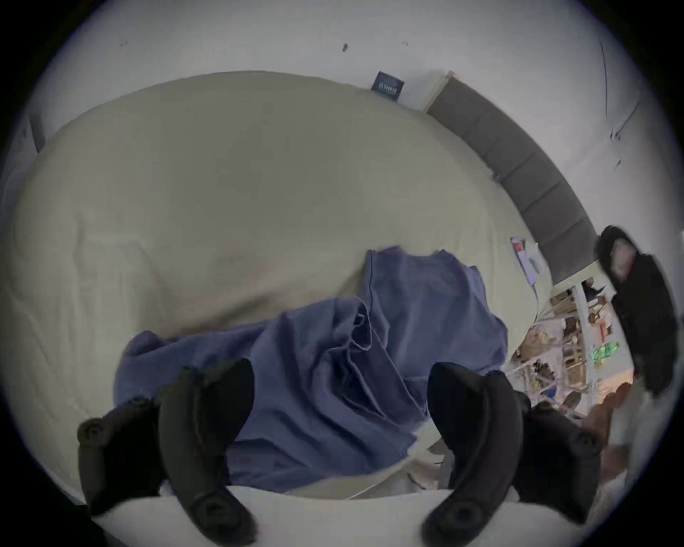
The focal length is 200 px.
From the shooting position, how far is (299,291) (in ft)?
0.61

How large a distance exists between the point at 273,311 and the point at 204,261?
81mm

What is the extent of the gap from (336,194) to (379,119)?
0.44m

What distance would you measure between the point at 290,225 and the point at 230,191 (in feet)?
0.28

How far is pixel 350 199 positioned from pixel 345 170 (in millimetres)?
66

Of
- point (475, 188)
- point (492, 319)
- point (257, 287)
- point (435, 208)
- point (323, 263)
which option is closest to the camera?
point (257, 287)

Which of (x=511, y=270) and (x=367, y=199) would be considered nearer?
(x=367, y=199)

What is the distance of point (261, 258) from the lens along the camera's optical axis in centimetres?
18.3

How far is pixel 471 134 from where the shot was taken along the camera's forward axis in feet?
2.24

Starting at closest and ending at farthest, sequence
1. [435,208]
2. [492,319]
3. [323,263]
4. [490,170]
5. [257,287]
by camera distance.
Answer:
[257,287] → [323,263] → [492,319] → [435,208] → [490,170]

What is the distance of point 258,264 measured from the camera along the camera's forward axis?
0.588ft

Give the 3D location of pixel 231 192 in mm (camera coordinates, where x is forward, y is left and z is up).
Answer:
(199, 128, 95)

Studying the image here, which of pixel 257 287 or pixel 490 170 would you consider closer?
pixel 257 287

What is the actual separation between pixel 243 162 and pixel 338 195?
14.0 centimetres

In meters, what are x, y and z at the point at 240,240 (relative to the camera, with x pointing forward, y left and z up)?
(0.181, 0.101, 0.033)

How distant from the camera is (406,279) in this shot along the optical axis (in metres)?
0.24

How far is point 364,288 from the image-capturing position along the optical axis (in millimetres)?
213

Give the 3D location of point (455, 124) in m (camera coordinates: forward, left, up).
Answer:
(0.738, -0.574, 0.767)

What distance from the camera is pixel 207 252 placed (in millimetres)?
163

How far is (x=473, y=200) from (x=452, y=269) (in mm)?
340

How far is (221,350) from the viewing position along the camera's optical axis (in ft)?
0.44

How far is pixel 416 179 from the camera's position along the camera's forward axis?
36.9 centimetres

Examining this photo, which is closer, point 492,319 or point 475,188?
point 492,319
